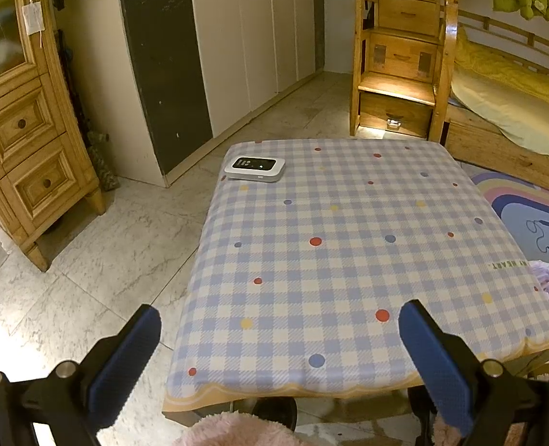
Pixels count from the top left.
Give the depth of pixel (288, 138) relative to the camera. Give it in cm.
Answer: 153.0
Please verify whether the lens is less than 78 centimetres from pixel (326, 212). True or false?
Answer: true
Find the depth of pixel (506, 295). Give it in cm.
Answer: 27.1
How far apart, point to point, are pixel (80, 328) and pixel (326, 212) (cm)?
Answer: 82.2
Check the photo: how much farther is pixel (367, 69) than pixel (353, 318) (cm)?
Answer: 125.7
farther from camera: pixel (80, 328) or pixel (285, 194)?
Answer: pixel (80, 328)
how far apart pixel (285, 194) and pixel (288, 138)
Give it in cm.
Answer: 115.8
